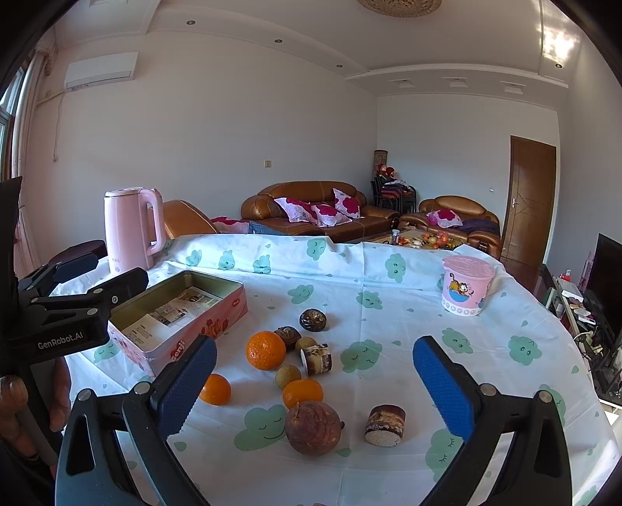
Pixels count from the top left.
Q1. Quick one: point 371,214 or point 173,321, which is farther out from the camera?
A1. Point 371,214

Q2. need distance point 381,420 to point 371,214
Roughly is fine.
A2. 3.4 meters

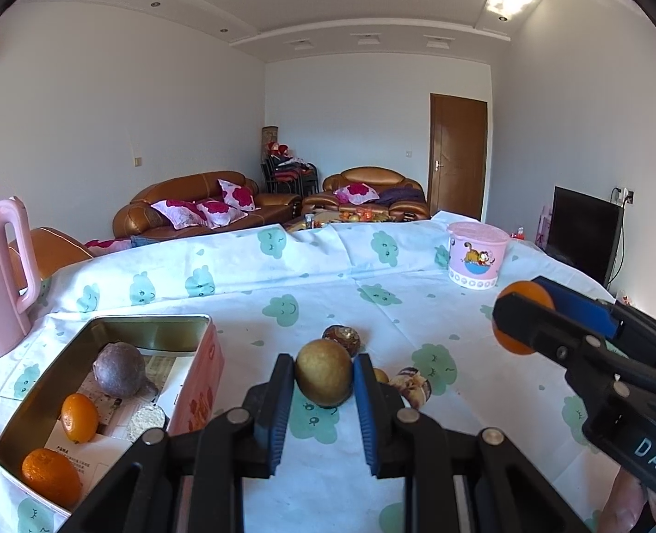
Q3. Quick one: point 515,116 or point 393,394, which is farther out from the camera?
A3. Point 515,116

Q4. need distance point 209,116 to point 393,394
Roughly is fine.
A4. 3.8 meters

